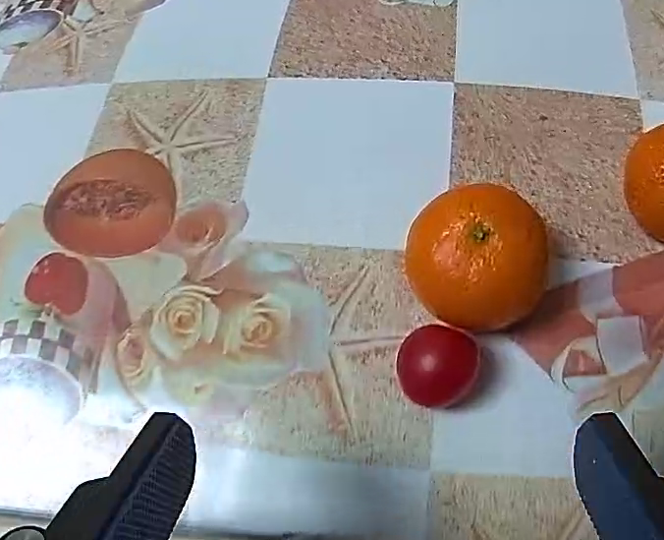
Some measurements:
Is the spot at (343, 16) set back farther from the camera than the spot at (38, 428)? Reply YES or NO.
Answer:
YES
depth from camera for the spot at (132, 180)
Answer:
20.4 cm
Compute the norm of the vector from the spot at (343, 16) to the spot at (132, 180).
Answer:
10.0 cm
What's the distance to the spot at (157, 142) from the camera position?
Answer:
20.9 cm
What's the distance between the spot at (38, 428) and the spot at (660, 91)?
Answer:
24.1 cm
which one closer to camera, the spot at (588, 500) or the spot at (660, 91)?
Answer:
the spot at (588, 500)
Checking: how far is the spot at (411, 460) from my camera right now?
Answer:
15.6 cm
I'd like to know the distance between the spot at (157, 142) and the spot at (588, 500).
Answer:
17.8 cm
